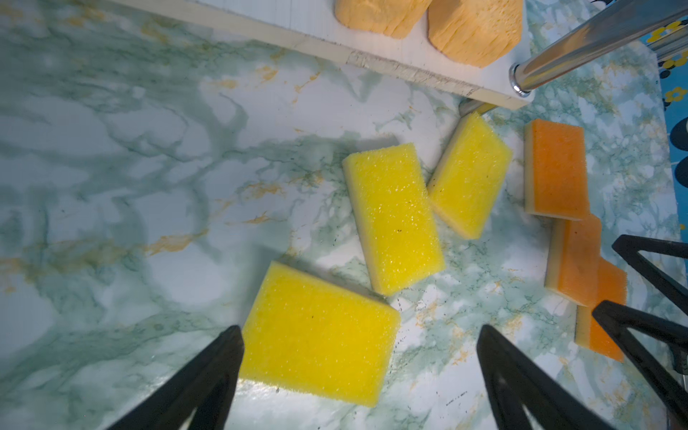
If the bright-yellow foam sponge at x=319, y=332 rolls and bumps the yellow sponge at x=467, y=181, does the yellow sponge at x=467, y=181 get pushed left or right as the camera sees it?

right

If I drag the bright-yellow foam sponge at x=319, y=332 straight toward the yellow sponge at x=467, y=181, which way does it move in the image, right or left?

right

